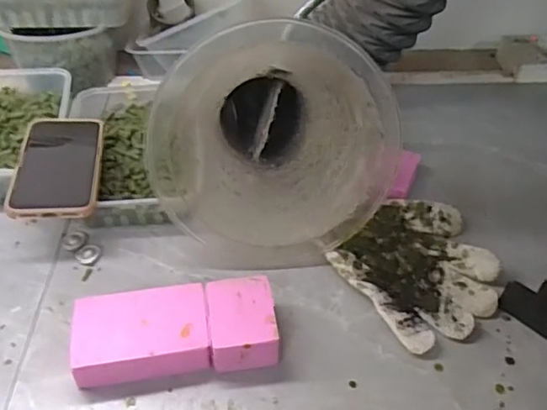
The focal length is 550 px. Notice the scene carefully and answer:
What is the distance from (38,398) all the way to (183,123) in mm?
253

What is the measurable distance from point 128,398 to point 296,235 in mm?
208

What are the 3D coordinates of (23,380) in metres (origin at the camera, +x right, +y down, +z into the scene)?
(-0.202, 0.142, 0.449)

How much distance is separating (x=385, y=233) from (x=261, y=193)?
132 mm

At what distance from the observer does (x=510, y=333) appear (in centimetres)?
48.1

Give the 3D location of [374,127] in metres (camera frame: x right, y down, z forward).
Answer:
(0.090, -0.069, 0.494)

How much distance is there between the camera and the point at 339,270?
519 millimetres

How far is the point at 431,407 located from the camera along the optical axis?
43.0cm

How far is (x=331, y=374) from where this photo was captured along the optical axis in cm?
45.4

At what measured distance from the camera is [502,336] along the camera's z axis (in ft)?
1.577

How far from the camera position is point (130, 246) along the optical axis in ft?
1.849

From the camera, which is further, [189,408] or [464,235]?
[464,235]

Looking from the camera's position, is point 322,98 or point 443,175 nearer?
point 322,98

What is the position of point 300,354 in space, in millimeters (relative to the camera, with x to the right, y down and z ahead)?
(22, 126, 466)

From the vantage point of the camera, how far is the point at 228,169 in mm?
567

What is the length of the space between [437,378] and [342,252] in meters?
0.141

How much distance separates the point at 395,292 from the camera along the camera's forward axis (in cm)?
50.5

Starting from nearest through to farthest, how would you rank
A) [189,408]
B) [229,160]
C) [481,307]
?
[189,408]
[481,307]
[229,160]

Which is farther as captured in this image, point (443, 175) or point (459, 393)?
point (443, 175)

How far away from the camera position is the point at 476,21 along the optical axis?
0.887m

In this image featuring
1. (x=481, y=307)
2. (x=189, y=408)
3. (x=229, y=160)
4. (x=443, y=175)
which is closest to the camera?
(x=189, y=408)

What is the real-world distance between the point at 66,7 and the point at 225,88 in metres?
0.289

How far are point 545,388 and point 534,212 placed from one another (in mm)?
229
